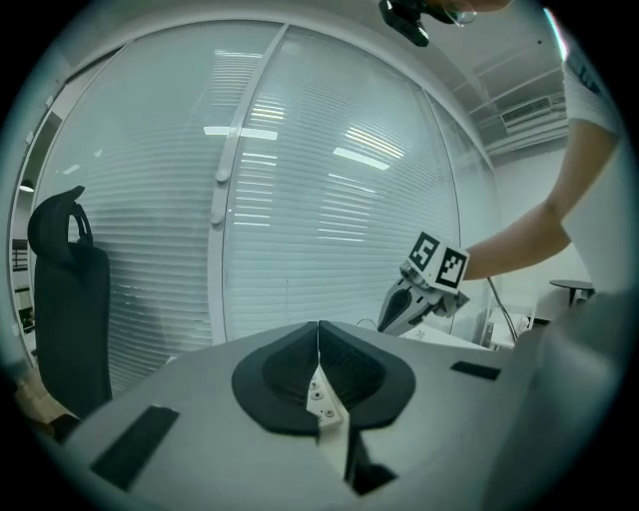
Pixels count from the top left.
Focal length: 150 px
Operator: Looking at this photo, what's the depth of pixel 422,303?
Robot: ~21.8 cm.
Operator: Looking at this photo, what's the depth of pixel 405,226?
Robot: ~51.0 cm.
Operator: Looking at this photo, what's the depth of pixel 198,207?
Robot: ~28.5 cm.
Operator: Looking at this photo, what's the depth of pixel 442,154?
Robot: ~66.9 cm.
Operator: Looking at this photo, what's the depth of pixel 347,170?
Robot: ~42.5 cm.
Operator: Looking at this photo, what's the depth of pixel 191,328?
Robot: ~27.7 cm.
